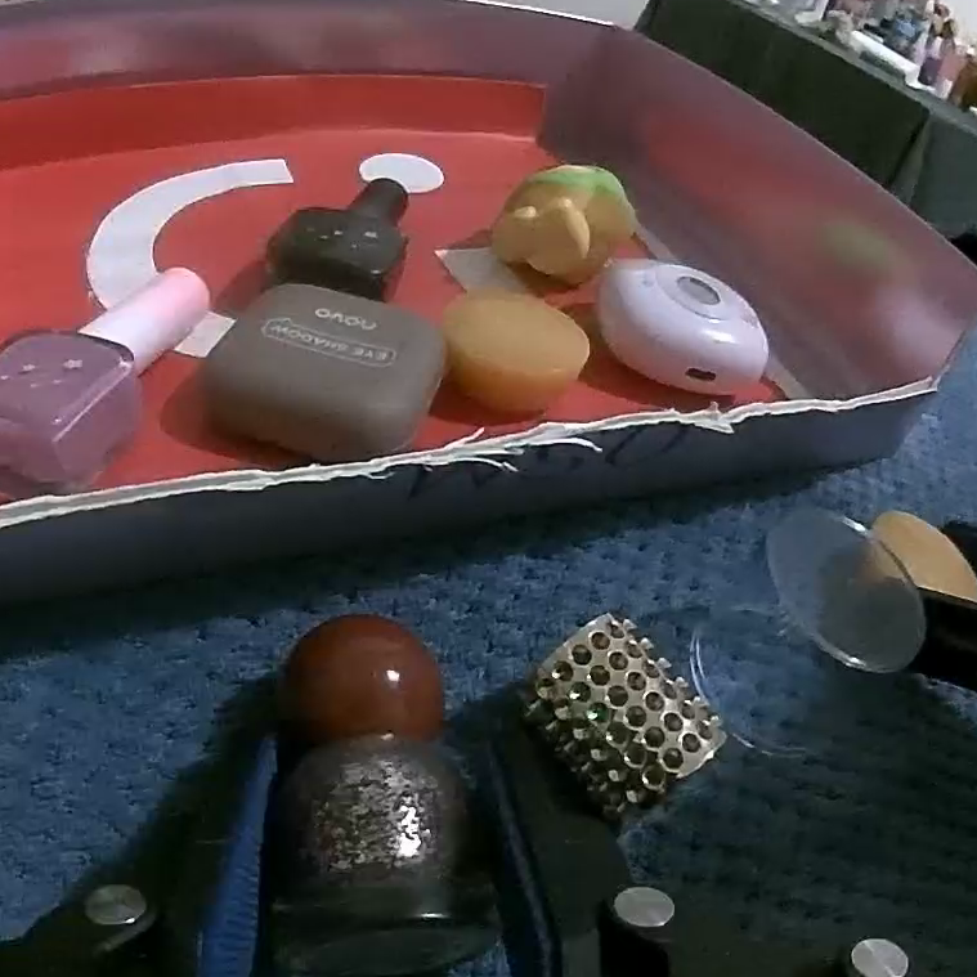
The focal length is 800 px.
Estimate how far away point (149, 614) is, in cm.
14.2
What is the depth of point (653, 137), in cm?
28.9
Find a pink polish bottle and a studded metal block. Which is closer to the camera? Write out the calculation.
Pink polish bottle: at (34, 418), depth ~ 13.9 cm
Studded metal block: at (613, 709), depth ~ 11.7 cm
Depths: 11.7 < 13.9
Closer to the camera: studded metal block
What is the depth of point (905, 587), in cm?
13.0
